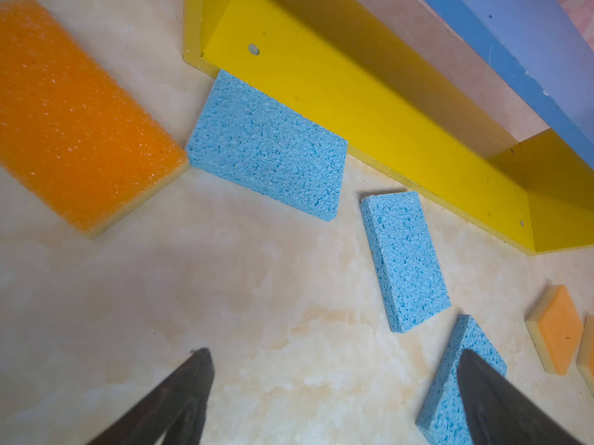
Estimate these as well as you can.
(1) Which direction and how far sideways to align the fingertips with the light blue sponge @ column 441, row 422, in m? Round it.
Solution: right by 0.10 metres
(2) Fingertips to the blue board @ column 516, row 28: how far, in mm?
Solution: 227 millimetres
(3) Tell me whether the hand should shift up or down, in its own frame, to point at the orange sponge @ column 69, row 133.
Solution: up
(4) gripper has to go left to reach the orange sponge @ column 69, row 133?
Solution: yes
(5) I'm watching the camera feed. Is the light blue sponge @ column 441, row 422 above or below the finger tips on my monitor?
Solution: below
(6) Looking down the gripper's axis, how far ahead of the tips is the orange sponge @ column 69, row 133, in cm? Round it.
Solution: 8 centimetres
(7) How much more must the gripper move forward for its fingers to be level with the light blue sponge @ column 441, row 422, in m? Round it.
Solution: 0.06 metres
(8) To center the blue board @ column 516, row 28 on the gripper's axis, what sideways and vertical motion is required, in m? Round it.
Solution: right by 0.13 metres / up by 0.12 metres
